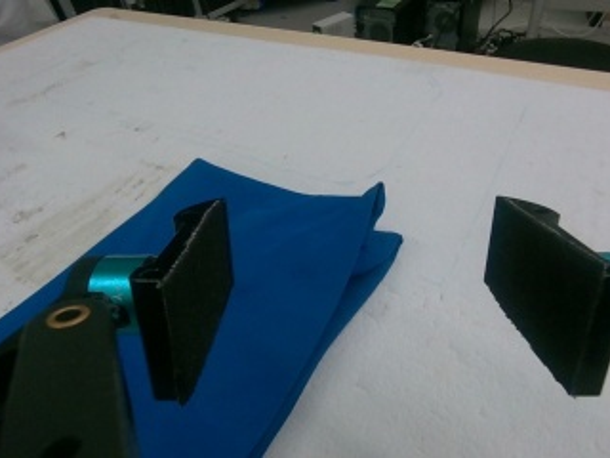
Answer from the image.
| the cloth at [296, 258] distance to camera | 22.7 cm. |
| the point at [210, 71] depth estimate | 45.5 cm. |
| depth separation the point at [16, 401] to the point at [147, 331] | 2.3 cm. |
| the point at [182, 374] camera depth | 7.8 cm. |
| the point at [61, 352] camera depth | 6.0 cm. |
